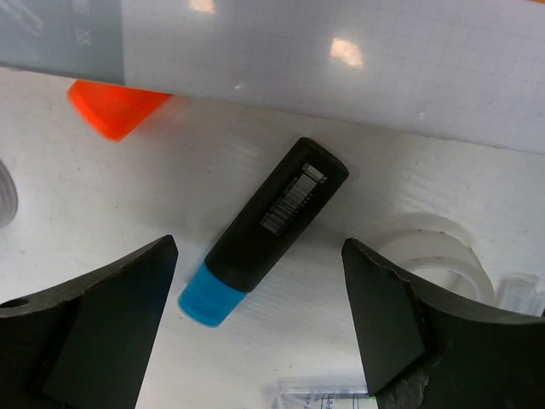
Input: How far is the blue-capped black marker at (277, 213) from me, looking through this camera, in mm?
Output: 134 millimetres from the camera.
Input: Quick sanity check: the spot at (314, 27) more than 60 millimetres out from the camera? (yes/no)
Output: yes
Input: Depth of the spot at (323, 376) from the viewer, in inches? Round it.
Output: Approximately 8 inches.
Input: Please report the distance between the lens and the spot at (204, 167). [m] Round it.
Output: 0.14 metres or so.
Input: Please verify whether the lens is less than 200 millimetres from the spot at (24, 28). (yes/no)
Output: yes
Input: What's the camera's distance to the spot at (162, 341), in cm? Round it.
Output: Somewhere near 20 centimetres.
